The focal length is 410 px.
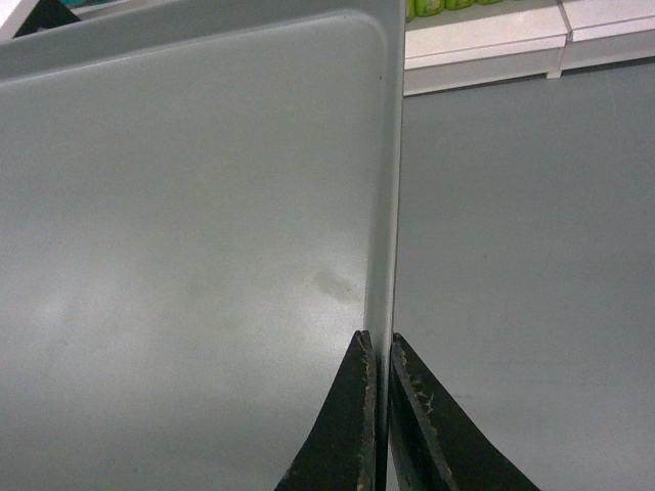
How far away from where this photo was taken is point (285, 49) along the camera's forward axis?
17.3cm

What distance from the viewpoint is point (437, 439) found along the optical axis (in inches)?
2.63

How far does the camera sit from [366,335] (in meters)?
0.093

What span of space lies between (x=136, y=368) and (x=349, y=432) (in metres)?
0.084

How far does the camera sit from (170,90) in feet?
0.599

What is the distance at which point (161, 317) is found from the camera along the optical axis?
12.9 centimetres

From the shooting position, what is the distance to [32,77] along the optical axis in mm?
223

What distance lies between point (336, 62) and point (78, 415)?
5.96 inches

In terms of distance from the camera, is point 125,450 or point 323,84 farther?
point 323,84

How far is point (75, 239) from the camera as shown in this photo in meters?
0.155

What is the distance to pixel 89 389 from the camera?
125mm

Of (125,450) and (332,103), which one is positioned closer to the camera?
(125,450)

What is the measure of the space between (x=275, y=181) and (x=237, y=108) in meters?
0.045

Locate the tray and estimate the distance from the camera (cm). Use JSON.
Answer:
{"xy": [185, 257], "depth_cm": 13.6}

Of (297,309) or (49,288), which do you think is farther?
(49,288)

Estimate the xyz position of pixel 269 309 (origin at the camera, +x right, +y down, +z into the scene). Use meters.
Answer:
(-0.019, 0.017, 0.120)

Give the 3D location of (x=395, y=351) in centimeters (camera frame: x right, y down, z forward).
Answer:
(1.3, 2.1, 8.7)

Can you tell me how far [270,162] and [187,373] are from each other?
7.6 centimetres
